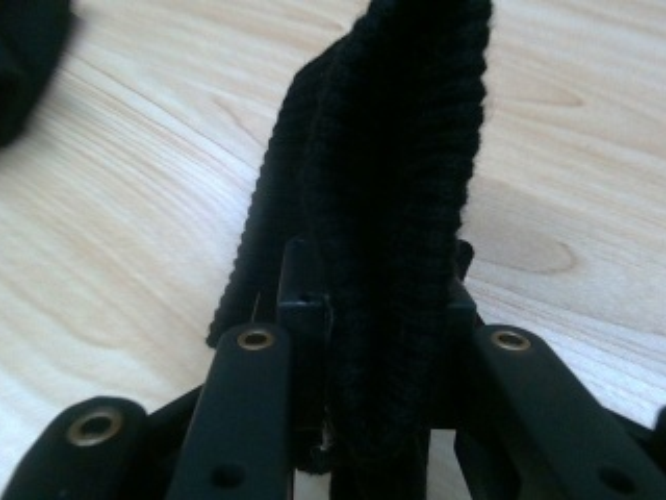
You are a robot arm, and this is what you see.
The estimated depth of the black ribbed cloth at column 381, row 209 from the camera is 8 centimeters.
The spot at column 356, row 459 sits 8 centimeters from the camera.
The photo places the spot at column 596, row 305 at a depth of 13 centimeters.
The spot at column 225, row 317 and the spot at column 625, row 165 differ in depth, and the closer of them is the spot at column 225, row 317.
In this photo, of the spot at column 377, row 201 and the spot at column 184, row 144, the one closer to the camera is the spot at column 377, row 201.
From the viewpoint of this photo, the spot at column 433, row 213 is 7 centimeters away.
